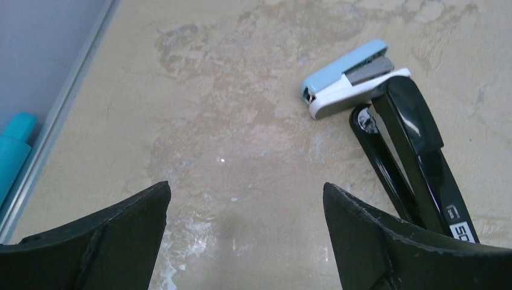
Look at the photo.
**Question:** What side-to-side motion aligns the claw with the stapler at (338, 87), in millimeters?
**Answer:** right by 82 mm

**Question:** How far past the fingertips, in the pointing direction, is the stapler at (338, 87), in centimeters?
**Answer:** 12.4 cm

